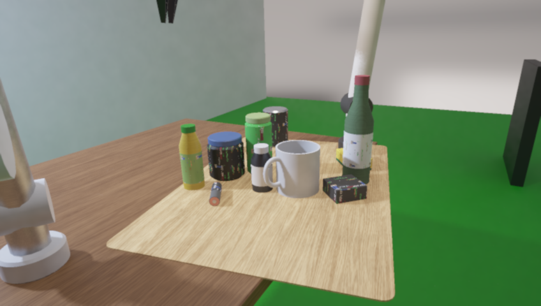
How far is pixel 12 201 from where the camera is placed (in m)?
0.429

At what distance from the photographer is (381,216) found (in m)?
0.600

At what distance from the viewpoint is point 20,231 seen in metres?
0.450

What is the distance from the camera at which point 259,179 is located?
0.692m

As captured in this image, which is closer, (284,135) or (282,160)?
(282,160)

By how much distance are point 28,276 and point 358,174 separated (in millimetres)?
594

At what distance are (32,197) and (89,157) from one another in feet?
1.789

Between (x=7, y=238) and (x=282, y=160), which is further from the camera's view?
(x=282, y=160)

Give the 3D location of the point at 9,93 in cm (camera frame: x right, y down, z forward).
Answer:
(-182.8, -41.7, 233.2)

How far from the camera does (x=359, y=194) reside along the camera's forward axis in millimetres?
655

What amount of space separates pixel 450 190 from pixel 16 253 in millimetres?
2393

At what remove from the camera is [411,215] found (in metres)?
1.967

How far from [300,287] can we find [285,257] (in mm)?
1029

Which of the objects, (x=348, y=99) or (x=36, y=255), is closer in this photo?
(x=36, y=255)

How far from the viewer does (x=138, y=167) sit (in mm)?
863

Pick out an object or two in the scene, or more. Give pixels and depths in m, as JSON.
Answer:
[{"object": "bottle", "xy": [191, 158], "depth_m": 0.698}, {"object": "box", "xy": [344, 189], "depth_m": 0.643}, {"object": "mug", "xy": [295, 169], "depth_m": 0.654}, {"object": "battery", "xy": [215, 194], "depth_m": 0.655}]

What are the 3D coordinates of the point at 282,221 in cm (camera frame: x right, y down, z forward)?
(2.1, 12.2, 59.2)

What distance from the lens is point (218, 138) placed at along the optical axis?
746 millimetres
